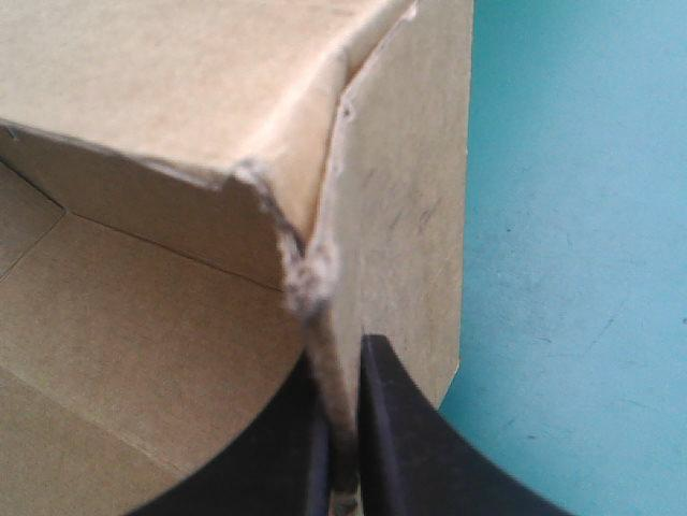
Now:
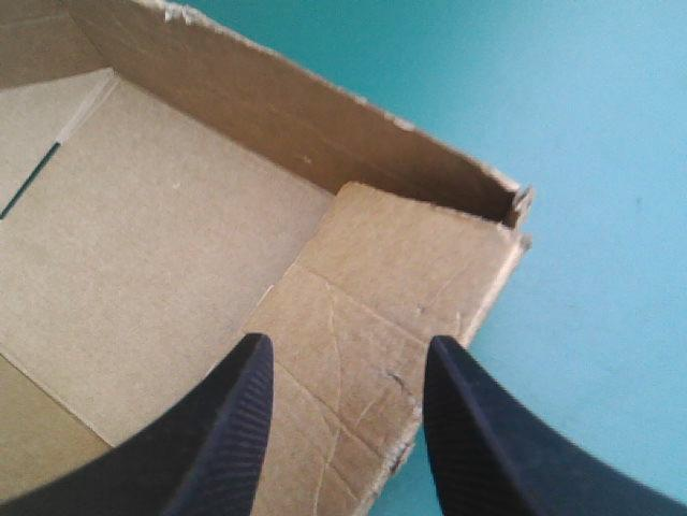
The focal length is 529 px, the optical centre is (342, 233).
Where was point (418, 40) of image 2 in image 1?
out of view
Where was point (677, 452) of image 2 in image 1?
out of view
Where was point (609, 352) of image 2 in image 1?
out of view
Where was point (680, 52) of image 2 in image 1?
out of view
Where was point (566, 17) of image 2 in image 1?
out of view
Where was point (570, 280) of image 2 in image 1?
out of view
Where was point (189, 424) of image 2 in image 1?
on the gripper
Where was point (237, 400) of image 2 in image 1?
on the gripper
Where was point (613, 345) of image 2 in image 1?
out of view
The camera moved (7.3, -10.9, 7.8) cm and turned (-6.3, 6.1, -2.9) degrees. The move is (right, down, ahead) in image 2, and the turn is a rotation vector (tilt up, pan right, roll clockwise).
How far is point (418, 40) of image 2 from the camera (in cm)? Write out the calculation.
Match in image 1: out of view, so can't triangulate
Depth ≈ 32.5 cm
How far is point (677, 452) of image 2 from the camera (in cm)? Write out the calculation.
Match in image 1: out of view, so can't triangulate
Depth ≈ 24.3 cm
